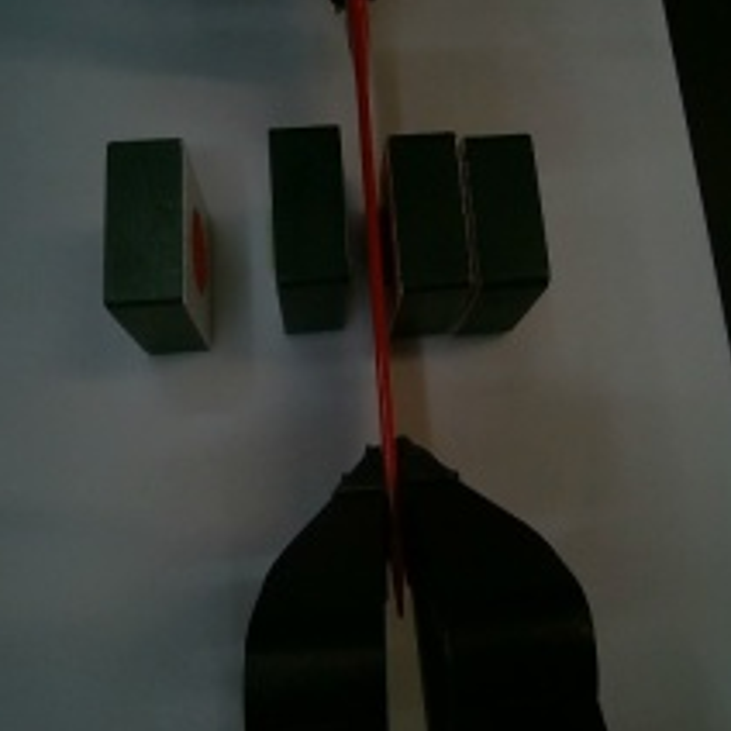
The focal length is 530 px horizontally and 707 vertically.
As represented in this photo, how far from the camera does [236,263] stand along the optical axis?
17.7 cm

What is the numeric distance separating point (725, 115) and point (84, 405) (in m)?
0.240

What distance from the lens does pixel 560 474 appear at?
17.0 cm

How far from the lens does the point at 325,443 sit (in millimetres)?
168

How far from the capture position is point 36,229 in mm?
178

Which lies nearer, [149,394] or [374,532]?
[374,532]

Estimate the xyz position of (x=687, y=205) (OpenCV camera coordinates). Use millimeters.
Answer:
(118, -44, 191)

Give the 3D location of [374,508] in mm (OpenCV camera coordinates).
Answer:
(2, 21, 102)

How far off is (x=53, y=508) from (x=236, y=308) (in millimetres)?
72

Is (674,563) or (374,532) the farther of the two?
(674,563)

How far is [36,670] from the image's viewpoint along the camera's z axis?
155 millimetres

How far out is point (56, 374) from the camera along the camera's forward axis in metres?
0.170

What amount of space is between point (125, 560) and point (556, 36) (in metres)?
0.203

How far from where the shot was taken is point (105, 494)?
165mm

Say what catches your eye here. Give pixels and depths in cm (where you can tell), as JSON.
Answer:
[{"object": "red knife", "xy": [381, 305]}, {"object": "white board", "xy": [108, 563], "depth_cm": 16.1}]

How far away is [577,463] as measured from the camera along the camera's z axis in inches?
6.76

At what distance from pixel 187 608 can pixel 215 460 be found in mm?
34
